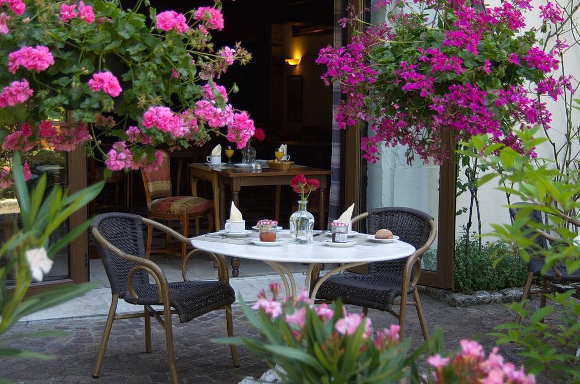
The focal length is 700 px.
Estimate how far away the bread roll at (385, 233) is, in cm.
364.1
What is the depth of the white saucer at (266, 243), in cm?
339.6
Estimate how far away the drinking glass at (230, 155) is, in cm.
682.0
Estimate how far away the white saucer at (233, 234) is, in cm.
368.0
